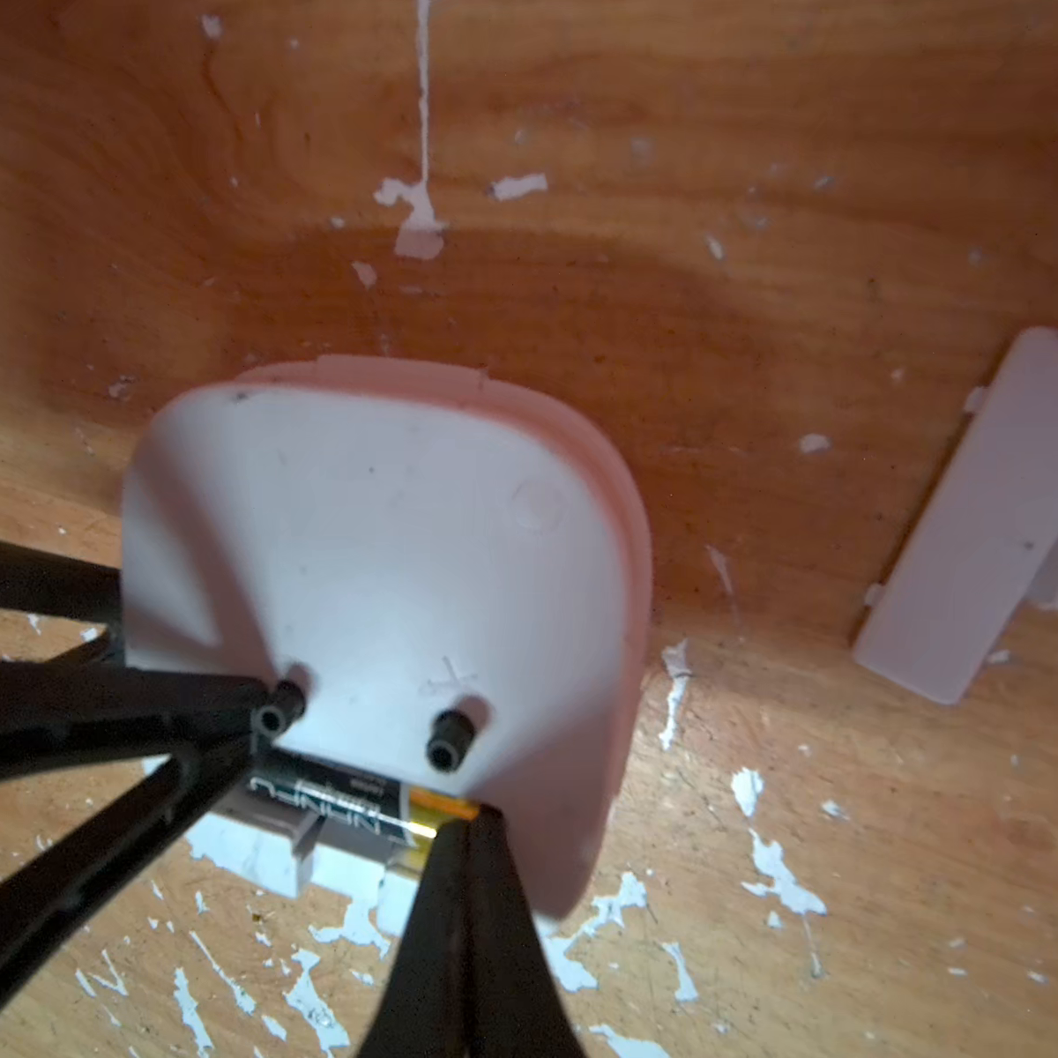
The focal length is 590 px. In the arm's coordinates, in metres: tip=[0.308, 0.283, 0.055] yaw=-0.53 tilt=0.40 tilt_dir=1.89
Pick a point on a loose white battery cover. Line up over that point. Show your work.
Loose white battery cover: pixel (997, 514)
Spot straight below the gripper: (531, 721)
Gap right in the picture ≈ 0.079 m
Gap up in the picture ≈ 0.050 m
Picture right, in the arm's axes = (cos(yaw), sin(yaw)) = (cos(-0.53), sin(-0.53)) = (0.863, -0.506)
Picture up, in the arm's axes = (-sin(yaw), cos(yaw)) = (0.506, 0.863)
Move = gap right × picture right + gap up × picture up = 0.079 × (0.863, -0.506) + 0.050 × (0.506, 0.863) = (0.093, 0.003) m
New position = tip + move = (0.308, 0.283) + (0.093, 0.003) = (0.401, 0.286) m
Distance to move = √(0.093² + 0.003²) = 0.093 m
Lined up already (within 0.02 m)? 0.093 ≥ 0.02, so no
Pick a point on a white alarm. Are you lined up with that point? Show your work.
White alarm: pixel (384, 548)
Spot straight below the gripper: (531, 721)
Gap right in the picture ≈ -0.016 m
Gap up in the picture ≈ 0.046 m
Picture right, in the arm's axes = (cos(yaw), sin(yaw)) = (cos(-0.53), sin(-0.53)) = (0.863, -0.506)
Picture up, in the arm's axes = (-sin(yaw), cos(yaw)) = (0.506, 0.863)
Move = gap right × picture right + gap up × picture up = -0.016 × (0.863, -0.506) + 0.046 × (0.506, 0.863) = (0.009, 0.048) m
New position = tip + move = (0.308, 0.283) + (0.009, 0.048) = (0.317, 0.331) m
Distance to move = √(0.009² + 0.048²) = 0.049 m
Lined up (within 0.02 m)? 0.049 ≥ 0.02, so no
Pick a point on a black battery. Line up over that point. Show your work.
Black battery: pixel (339, 796)
Spot straight below the gripper: (531, 721)
Gap right in the picture ≈ -0.027 m
Gap up in the picture ≈ 0.002 m
Picture right, in the arm's axes = (cos(yaw), sin(yaw)) = (cos(-0.53), sin(-0.53)) = (0.863, -0.506)
Picture up, in the arm's axes = (-sin(yaw), cos(yaw)) = (0.506, 0.863)
Move = gap right × picture right + gap up × picture up = -0.027 × (0.863, -0.506) + 0.002 × (0.506, 0.863) = (-0.022, 0.015) m
New position = tip + move = (0.308, 0.283) + (-0.022, 0.015) = (0.286, 0.298) m
Distance to move = √((-0.022)² + 0.015²) = 0.027 m
Lined up already (within 0.02 m)? 0.027 ≥ 0.02, so no
